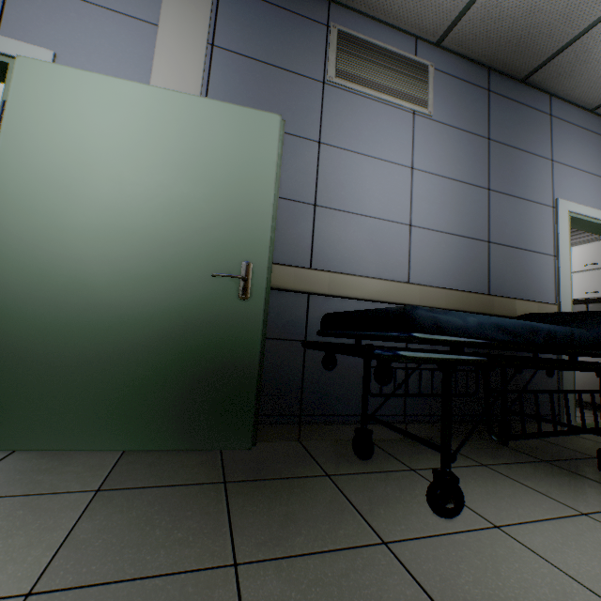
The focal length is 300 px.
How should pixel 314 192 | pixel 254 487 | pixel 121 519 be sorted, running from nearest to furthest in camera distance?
pixel 121 519, pixel 254 487, pixel 314 192

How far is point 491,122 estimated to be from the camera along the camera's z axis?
2.78 meters

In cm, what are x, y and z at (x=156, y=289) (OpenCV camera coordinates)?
(-79, -6, 164)

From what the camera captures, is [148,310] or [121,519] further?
[148,310]

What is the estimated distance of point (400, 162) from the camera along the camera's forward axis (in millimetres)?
2430

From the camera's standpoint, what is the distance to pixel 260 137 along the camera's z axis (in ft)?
6.09

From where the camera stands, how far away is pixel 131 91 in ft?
5.64

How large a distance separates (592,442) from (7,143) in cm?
444

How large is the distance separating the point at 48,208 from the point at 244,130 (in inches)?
45.5

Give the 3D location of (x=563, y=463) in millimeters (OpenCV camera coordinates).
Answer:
(1680, 1039, 1917)

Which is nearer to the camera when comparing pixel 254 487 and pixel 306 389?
pixel 254 487

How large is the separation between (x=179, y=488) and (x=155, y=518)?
21 centimetres

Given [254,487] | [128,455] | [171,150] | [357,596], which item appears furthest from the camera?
[171,150]

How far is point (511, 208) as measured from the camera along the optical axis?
276 cm

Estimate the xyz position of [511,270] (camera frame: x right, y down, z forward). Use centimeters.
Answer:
(189, -26, 269)

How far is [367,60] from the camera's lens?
2412 millimetres

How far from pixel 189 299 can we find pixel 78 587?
117 centimetres

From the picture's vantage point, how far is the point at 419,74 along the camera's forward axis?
256 cm

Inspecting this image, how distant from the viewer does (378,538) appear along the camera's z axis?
3.43ft

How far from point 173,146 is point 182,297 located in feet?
2.89

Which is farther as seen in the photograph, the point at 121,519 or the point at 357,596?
the point at 121,519

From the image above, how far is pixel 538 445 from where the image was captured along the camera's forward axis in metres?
2.25

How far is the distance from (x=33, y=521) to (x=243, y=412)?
35.1 inches
